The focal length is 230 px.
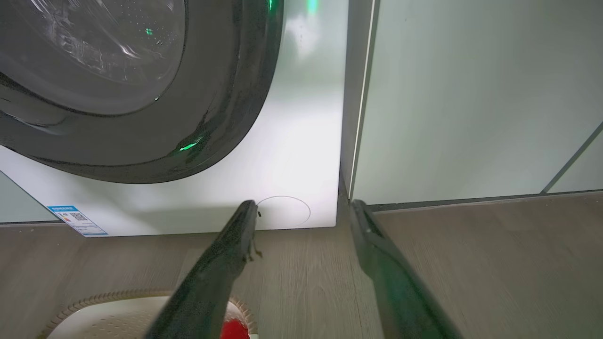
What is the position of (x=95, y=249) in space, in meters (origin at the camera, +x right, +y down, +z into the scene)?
(-0.493, 0.196, 0.544)

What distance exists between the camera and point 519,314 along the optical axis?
385 mm

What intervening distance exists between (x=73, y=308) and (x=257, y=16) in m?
0.416

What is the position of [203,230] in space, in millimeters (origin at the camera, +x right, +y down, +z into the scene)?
(-213, 136, 510)

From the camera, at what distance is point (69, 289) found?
0.473 metres

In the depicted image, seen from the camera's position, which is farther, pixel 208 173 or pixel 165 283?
pixel 165 283

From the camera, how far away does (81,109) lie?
0.973 feet

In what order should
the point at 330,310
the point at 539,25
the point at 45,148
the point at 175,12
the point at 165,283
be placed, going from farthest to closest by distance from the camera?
1. the point at 165,283
2. the point at 330,310
3. the point at 45,148
4. the point at 539,25
5. the point at 175,12

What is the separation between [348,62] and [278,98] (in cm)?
10.0

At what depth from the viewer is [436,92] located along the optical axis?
0.321 m

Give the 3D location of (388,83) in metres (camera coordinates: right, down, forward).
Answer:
(0.119, -0.115, 0.310)

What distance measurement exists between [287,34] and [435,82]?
0.686 ft

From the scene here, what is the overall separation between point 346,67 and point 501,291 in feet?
1.622

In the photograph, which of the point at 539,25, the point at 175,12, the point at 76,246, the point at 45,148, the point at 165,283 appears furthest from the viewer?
the point at 76,246

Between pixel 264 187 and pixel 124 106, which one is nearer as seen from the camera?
pixel 124 106

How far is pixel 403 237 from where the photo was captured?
1.692ft

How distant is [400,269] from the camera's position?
0.069 metres

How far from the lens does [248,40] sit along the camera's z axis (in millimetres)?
219

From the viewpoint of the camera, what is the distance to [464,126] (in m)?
0.360

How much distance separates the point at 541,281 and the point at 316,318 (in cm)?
43.7

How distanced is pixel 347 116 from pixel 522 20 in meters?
0.236

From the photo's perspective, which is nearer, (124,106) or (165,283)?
(124,106)

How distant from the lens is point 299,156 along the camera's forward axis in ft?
1.213
